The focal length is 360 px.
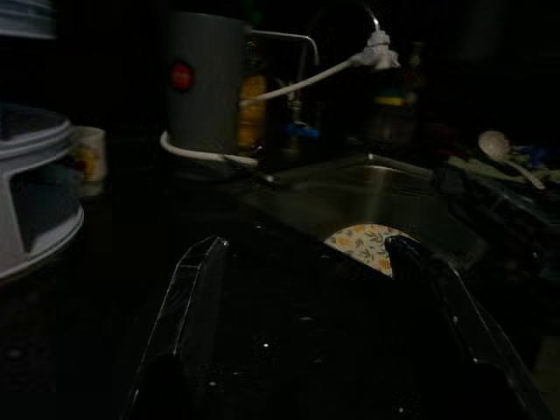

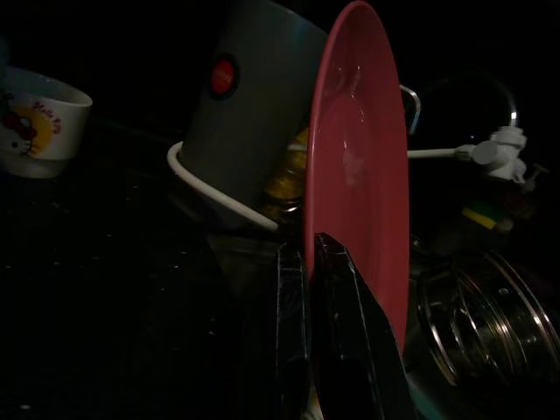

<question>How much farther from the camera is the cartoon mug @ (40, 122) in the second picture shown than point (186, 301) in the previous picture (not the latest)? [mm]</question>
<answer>232 mm</answer>
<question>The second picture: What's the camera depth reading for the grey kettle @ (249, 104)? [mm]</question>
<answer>363 mm</answer>
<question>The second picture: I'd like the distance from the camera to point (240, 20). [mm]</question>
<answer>348 mm</answer>
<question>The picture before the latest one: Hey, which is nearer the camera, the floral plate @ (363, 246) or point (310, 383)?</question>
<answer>point (310, 383)</answer>
